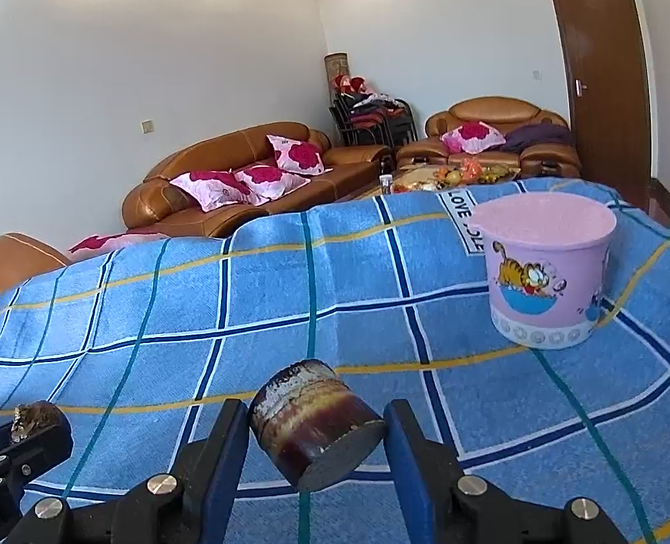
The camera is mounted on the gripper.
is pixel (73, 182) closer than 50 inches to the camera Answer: No
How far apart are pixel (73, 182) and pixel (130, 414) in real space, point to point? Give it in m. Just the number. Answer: 2.436
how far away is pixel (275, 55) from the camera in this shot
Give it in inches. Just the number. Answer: 134.5
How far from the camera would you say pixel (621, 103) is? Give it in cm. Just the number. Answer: 280.0
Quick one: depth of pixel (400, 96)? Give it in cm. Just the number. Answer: 390.7
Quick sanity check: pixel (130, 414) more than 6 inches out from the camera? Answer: Yes
